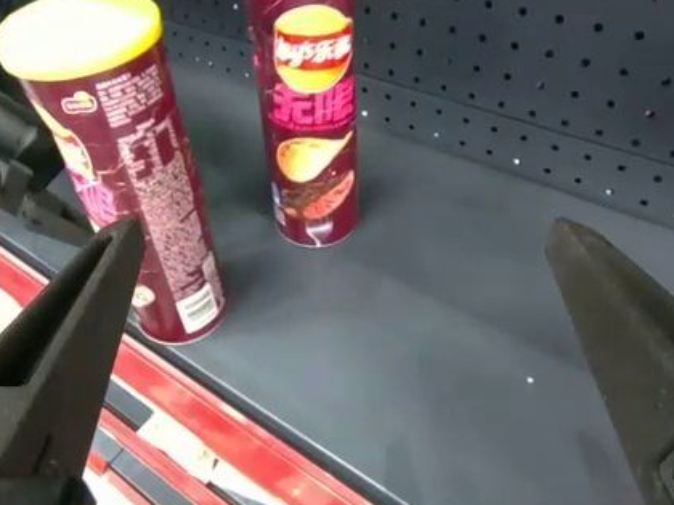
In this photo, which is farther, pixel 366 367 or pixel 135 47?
pixel 366 367

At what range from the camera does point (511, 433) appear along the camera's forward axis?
303 millimetres

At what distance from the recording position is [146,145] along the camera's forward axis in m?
0.219

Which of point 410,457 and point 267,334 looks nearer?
point 410,457

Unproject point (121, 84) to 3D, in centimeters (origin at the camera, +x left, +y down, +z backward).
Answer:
(8.2, -6.4, -19.5)

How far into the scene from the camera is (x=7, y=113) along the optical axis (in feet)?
1.053

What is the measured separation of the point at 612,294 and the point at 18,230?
0.450 metres

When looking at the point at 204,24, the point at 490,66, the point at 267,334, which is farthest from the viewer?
the point at 204,24

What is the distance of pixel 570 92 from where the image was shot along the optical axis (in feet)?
1.286

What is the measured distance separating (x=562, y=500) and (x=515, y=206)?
0.225m

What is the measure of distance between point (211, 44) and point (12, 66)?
403mm

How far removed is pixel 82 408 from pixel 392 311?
28.1 cm

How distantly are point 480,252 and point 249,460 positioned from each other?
0.713 feet

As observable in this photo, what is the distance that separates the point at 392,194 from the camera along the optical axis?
1.436 feet

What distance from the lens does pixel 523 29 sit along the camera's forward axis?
1.249 ft

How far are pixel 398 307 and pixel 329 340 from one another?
0.177ft

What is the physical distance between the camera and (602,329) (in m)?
0.106

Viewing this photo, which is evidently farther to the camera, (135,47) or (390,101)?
(390,101)

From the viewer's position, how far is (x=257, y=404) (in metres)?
0.315

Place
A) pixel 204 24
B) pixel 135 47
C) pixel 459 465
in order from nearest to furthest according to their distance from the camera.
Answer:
pixel 135 47
pixel 459 465
pixel 204 24

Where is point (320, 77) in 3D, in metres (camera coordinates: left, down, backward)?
(0.010, -0.098, -0.295)

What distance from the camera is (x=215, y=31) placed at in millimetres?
544

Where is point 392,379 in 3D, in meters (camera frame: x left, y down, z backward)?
(-0.033, 0.078, -0.326)
